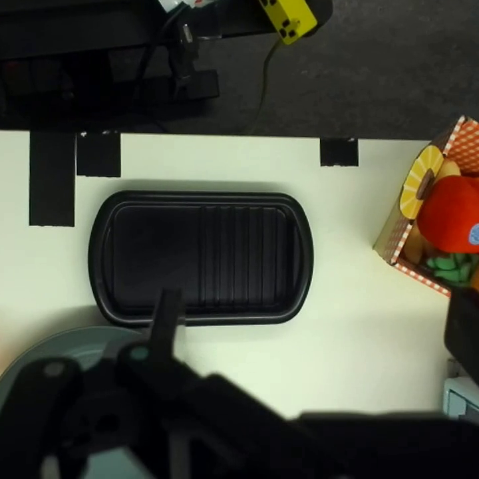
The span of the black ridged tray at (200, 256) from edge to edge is 15 cm.
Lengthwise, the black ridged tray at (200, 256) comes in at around 26 cm.
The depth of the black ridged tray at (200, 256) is 57 cm.
